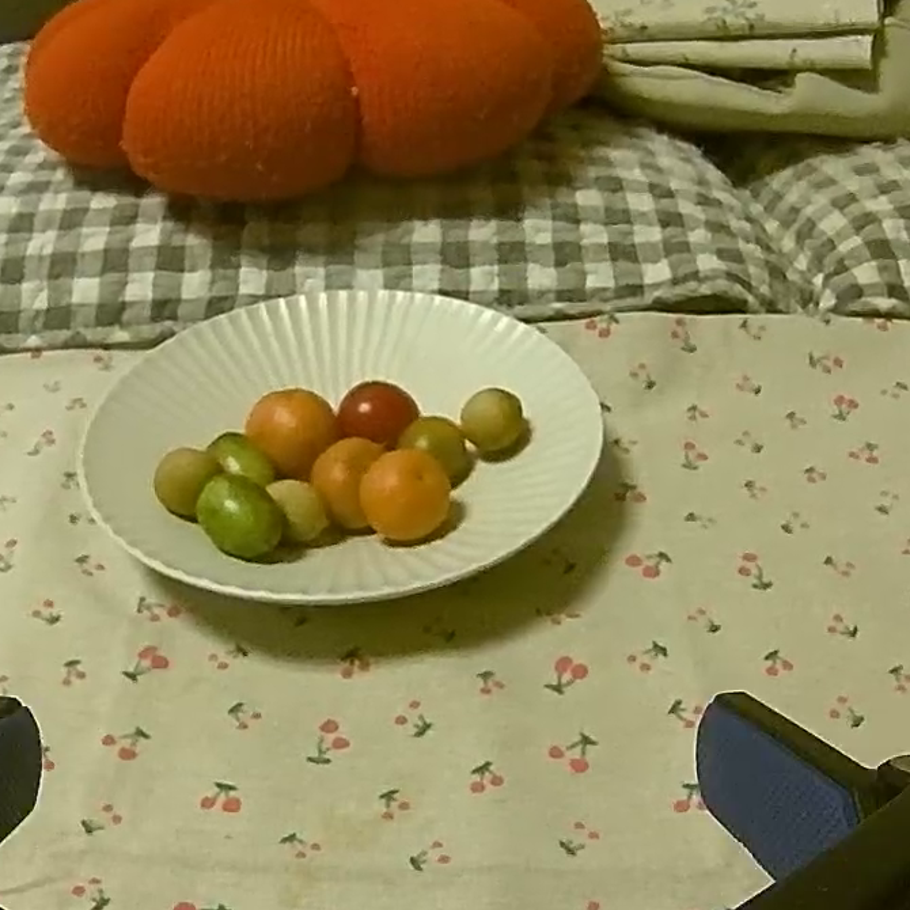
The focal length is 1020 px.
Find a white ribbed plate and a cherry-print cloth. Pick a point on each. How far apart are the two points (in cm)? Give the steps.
White ribbed plate: pixel (200, 383), depth: about 46.4 cm
Cherry-print cloth: pixel (826, 518), depth: about 40.0 cm
Difference across the image: about 27.9 cm
Depth difference = 46.4 - 40.0 = 6.4 cm
Distance = sqrt(difference across the image^2 + depth difference^2) = sqrt(27.9^2 + 6.4^2) = 28.6 cm
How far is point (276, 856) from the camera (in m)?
0.299
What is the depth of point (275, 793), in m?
0.319
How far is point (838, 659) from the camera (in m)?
0.341
